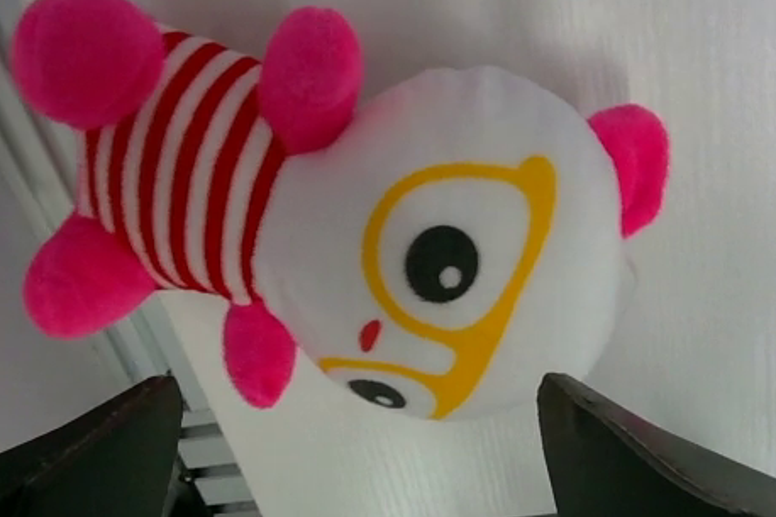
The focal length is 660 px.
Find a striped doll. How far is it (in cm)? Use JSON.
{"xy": [424, 238], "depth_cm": 17.7}
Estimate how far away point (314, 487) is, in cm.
34.5
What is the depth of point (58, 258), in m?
0.217
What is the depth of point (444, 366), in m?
0.195
